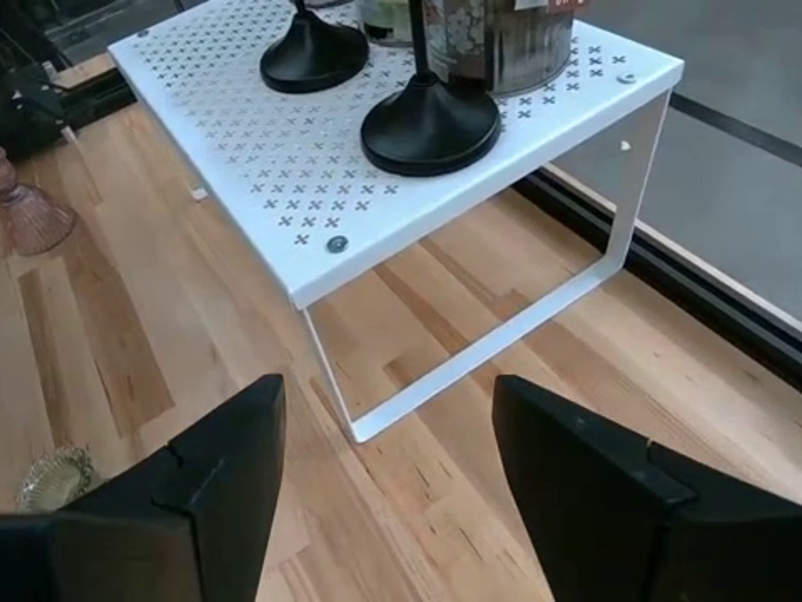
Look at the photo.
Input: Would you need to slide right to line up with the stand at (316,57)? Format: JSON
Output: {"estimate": false}
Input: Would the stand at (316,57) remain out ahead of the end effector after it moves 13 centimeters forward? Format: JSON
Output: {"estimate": true}
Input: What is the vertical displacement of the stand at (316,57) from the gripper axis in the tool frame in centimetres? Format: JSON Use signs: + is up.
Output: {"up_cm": 7.8}
